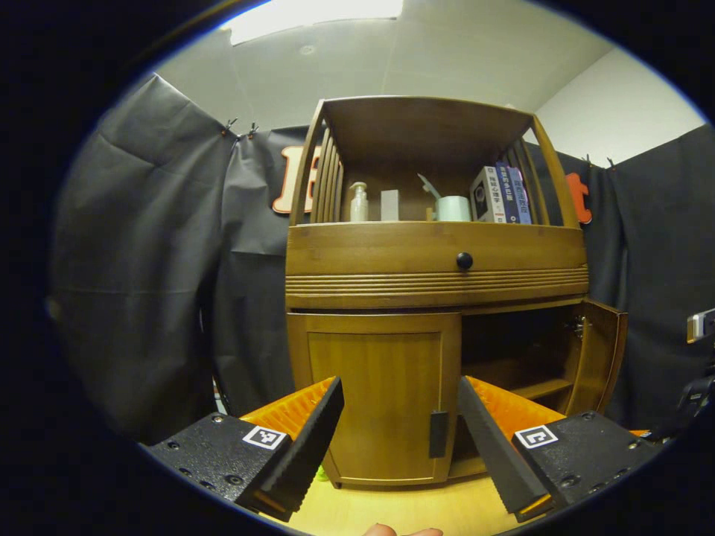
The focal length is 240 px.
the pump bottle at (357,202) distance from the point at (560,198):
19 inches
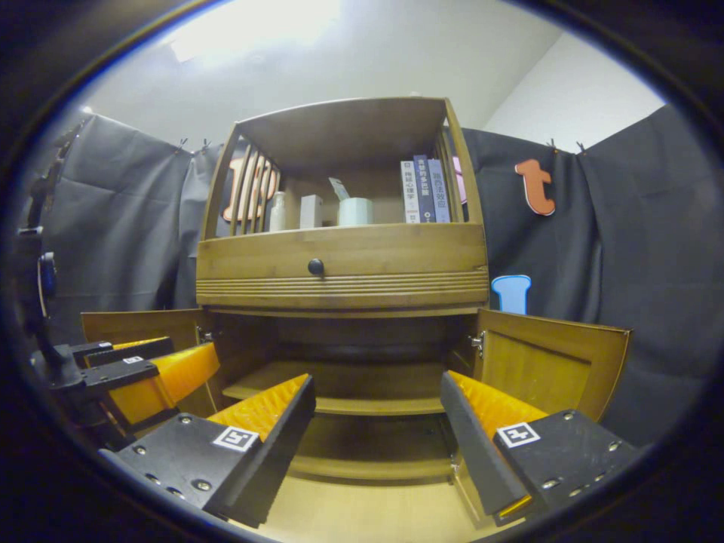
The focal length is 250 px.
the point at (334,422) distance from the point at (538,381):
28 inches
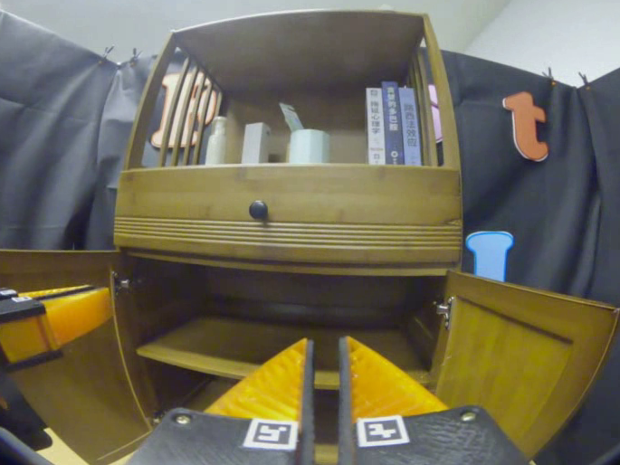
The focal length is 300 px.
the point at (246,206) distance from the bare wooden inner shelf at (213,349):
13 inches
